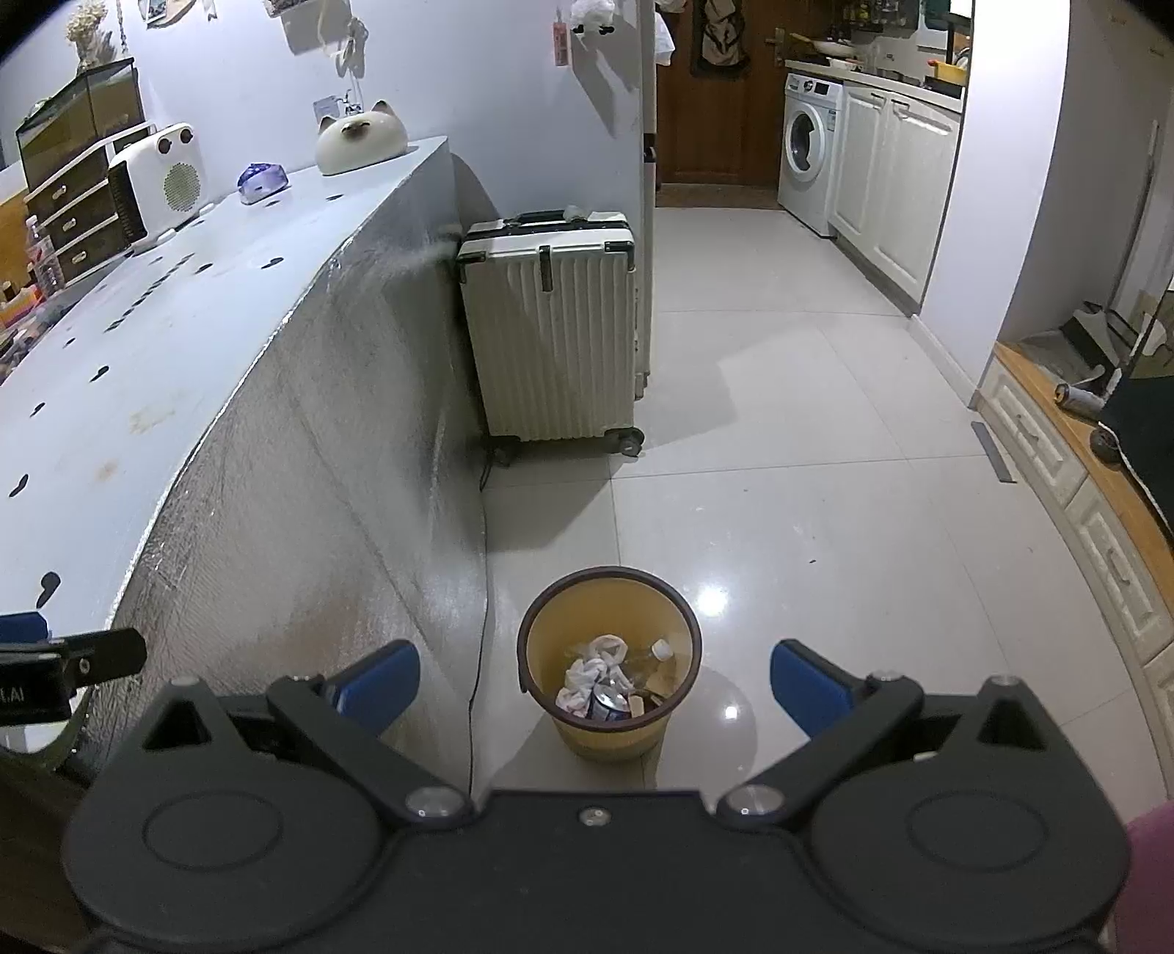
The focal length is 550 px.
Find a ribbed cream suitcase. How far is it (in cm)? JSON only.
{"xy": [548, 286], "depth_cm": 98.0}
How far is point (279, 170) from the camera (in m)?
0.74
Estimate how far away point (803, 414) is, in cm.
140.6
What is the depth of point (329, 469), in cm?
44.1
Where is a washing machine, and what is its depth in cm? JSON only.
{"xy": [813, 100], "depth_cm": 194.7}
